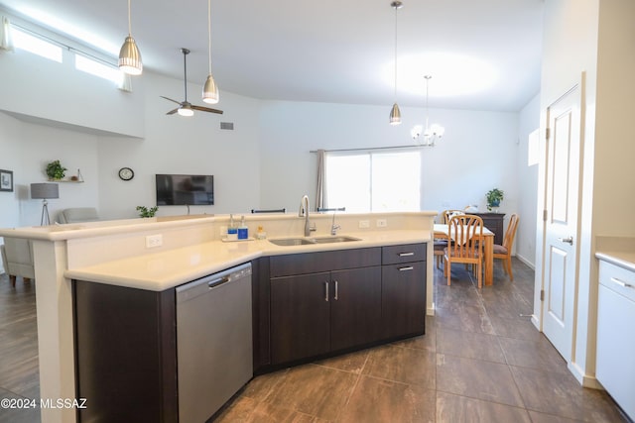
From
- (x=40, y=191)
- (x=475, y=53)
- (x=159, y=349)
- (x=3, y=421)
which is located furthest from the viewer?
(x=40, y=191)

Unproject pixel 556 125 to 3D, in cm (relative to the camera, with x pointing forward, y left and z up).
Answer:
(248, -198, 72)

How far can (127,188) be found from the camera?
6.30m

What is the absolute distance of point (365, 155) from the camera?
6672mm

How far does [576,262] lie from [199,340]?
2461mm

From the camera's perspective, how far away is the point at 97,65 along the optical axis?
18.4 feet

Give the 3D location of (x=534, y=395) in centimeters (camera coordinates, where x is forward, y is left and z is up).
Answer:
(182, -132, -112)

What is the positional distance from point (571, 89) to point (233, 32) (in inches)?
142

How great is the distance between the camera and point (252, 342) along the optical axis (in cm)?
192

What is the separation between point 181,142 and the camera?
6438mm

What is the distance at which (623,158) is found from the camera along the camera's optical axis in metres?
1.87

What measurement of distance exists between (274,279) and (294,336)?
0.43 meters

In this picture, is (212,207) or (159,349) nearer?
(159,349)

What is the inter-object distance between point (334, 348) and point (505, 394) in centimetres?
109

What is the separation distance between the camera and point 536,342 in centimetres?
249

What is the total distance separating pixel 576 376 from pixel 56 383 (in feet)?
10.0

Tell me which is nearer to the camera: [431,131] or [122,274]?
[122,274]

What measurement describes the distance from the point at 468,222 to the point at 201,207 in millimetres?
5325

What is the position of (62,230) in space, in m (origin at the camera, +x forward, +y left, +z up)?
(1.47, 1.25, -0.09)

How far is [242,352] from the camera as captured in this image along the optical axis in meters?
1.80

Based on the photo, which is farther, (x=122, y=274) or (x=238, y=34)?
(x=238, y=34)

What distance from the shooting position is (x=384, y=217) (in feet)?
9.77

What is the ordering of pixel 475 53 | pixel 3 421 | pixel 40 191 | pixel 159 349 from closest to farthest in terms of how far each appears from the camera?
pixel 159 349, pixel 3 421, pixel 475 53, pixel 40 191
